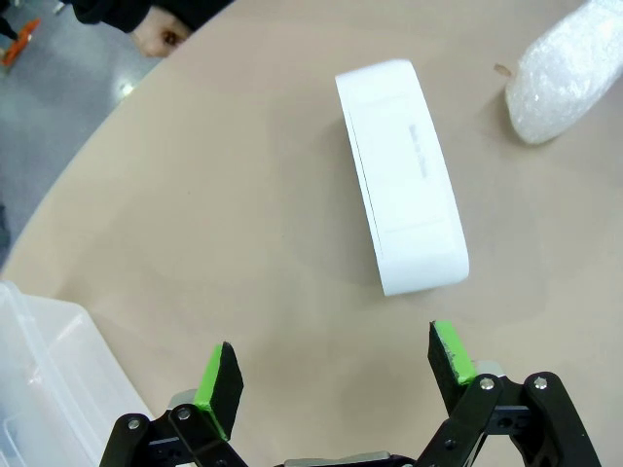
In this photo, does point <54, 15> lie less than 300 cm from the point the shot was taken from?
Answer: Yes.
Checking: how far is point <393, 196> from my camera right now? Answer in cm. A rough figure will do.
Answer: 18 cm from the camera.
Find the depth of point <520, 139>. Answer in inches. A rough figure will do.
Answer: 9 in from the camera.
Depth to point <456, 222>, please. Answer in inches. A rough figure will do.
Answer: About 7 in from the camera.
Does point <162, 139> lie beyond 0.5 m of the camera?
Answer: No.
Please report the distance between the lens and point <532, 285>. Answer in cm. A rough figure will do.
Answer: It's roughly 22 cm from the lens.
